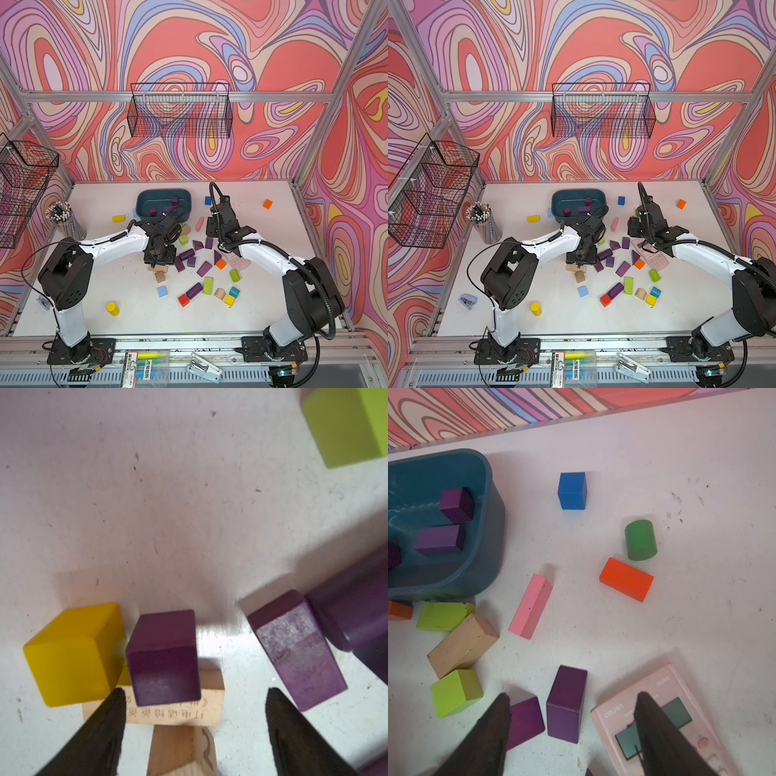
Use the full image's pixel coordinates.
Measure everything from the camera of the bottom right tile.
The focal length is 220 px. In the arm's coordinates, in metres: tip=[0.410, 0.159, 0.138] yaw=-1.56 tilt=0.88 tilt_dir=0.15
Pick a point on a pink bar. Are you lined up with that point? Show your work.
Pink bar: pixel (531, 606)
Where the gripper would land if lowered straight down: (593, 692)
Gap right in the image ≈ -0.059 m
Gap up in the image ≈ 0.073 m
Image right, in the arm's axes = (cos(yaw), sin(yaw)) = (cos(-1.56), sin(-1.56)) = (0.011, -1.000)
Image up, in the arm's axes = (-sin(yaw), cos(yaw)) = (1.000, 0.011)
Move = gap right × image right + gap up × image up = -0.059 × (0.011, -1.000) + 0.073 × (1.000, 0.011) = (0.072, 0.060) m
New position = tip + move = (0.410, 0.159) + (0.072, 0.060) = (0.482, 0.219) m
Length of the move = √(0.072² + 0.060²) = 0.094 m
Lined up (within 0.02 m)? 0.094 ≥ 0.02, so no
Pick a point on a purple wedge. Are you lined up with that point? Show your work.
Purple wedge: pixel (524, 718)
Where the gripper would land if lowered straight down: (593, 692)
Gap right in the image ≈ -0.063 m
Gap up in the image ≈ -0.021 m
Image right, in the arm's axes = (cos(yaw), sin(yaw)) = (cos(-1.56), sin(-1.56)) = (0.011, -1.000)
Image up, in the arm's axes = (-sin(yaw), cos(yaw)) = (1.000, 0.011)
Move = gap right × image right + gap up × image up = -0.063 × (0.011, -1.000) + (-0.021) × (1.000, 0.011) = (-0.022, 0.063) m
New position = tip + move = (0.410, 0.159) + (-0.022, 0.063) = (0.388, 0.222) m
Length of the move = √((-0.022)² + 0.063²) = 0.067 m
Lined up (within 0.02 m)? 0.067 ≥ 0.02, so no
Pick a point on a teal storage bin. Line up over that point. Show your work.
Teal storage bin: pixel (493, 532)
Where the gripper would land if lowered straight down: (593, 692)
Gap right in the image ≈ -0.105 m
Gap up in the image ≈ 0.151 m
Image right, in the arm's axes = (cos(yaw), sin(yaw)) = (cos(-1.56), sin(-1.56)) = (0.011, -1.000)
Image up, in the arm's axes = (-sin(yaw), cos(yaw)) = (1.000, 0.011)
Move = gap right × image right + gap up × image up = -0.105 × (0.011, -1.000) + 0.151 × (1.000, 0.011) = (0.150, 0.107) m
New position = tip + move = (0.410, 0.159) + (0.150, 0.107) = (0.560, 0.266) m
Length of the move = √(0.150² + 0.107²) = 0.184 m
Already lined up (within 0.02 m)? 0.184 ≥ 0.02, so no
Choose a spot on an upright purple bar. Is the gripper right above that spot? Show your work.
Upright purple bar: pixel (567, 703)
Where the gripper would land if lowered straight down: (593, 692)
Gap right in the image ≈ -0.021 m
Gap up in the image ≈ -0.008 m
Image right, in the arm's axes = (cos(yaw), sin(yaw)) = (cos(-1.56), sin(-1.56)) = (0.011, -1.000)
Image up, in the arm's axes = (-sin(yaw), cos(yaw)) = (1.000, 0.011)
Move = gap right × image right + gap up × image up = -0.021 × (0.011, -1.000) + (-0.008) × (1.000, 0.011) = (-0.008, 0.021) m
New position = tip + move = (0.410, 0.159) + (-0.008, 0.021) = (0.402, 0.180) m
Length of the move = √((-0.008)² + 0.021²) = 0.022 m
Lined up (within 0.02 m)? 0.022 ≥ 0.02, so no
